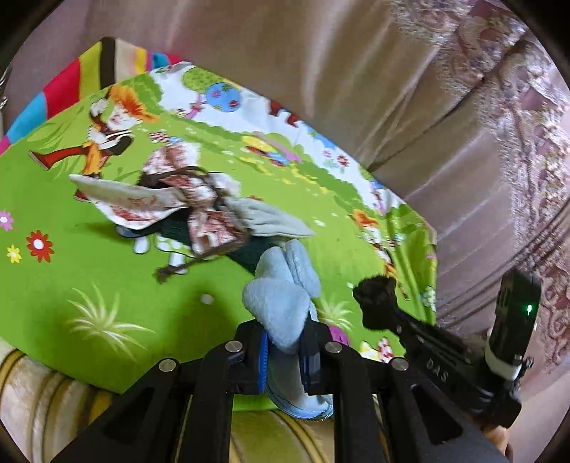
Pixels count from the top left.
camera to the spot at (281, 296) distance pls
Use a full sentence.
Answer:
The spot at (281, 296) appears at a camera distance of 10.5 cm.
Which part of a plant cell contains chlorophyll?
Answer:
The chloroplasts
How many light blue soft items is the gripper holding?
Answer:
The gripper is holding one light blue soft item.
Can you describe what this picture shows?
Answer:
A black robotic gripper holds a soft light blue item above a bright green cartoon-print blanket with a few other soft items lying on it, beside brownish patterned fabric.
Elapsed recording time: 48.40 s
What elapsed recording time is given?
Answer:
The elapsed recording time is 48.40 s.
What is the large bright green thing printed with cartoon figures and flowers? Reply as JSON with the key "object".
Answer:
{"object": "blanket"}
